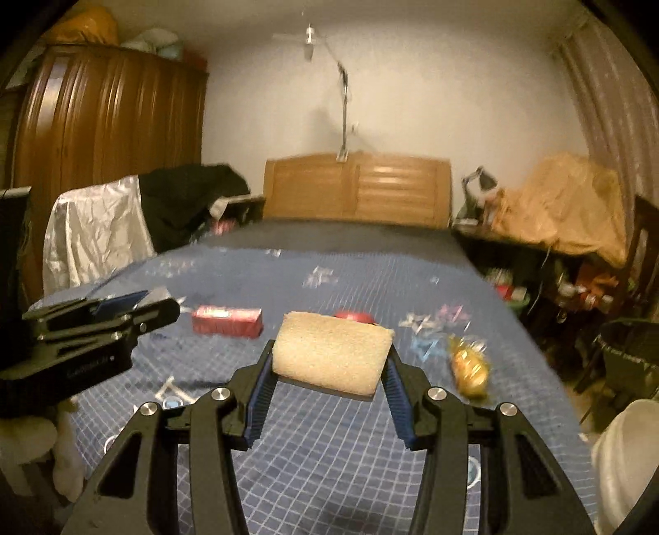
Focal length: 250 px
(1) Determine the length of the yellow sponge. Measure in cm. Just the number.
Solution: 4.7
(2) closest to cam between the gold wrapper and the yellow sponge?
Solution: yellow sponge
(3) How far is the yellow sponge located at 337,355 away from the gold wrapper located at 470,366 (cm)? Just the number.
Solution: 25.6
